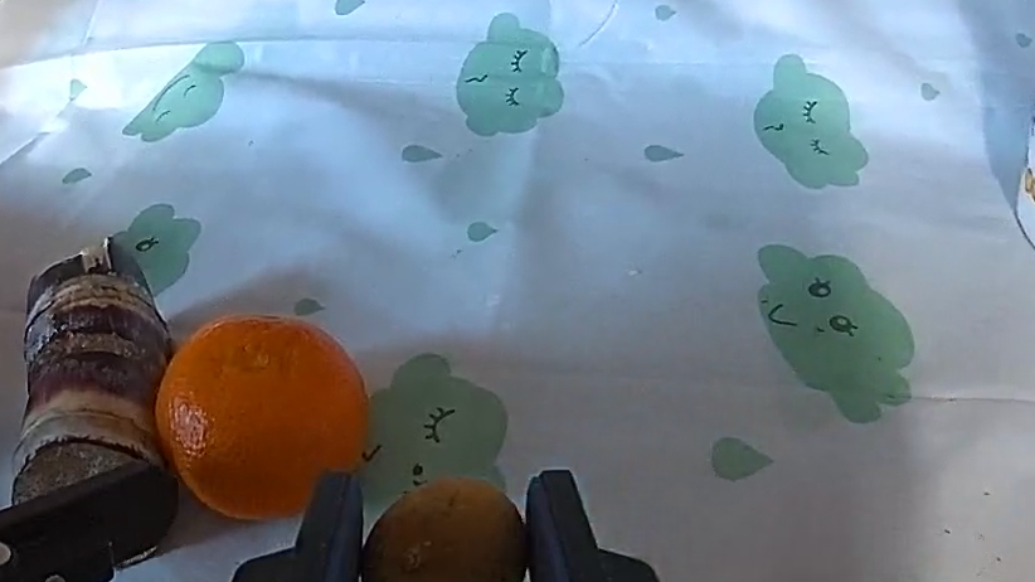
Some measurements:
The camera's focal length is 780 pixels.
Suppose the image is cut down the middle and the two halves trade places. Would the big orange at (263,407) then sit in the right-hand half?

Yes.

In a mirror-image copy of this photo, is the big orange at (263,407) to the right or left of the yellow-green fruit at (445,556)?

Right.

After a quarter turn clockwise of the image, which of the big orange at (263,407) or the yellow-green fruit at (445,556) lies closer to the left edge?

The yellow-green fruit.

Which of the big orange at (263,407) or the yellow-green fruit at (445,556) would a wiper moving downward from the image's top border reach sooner?

The big orange.

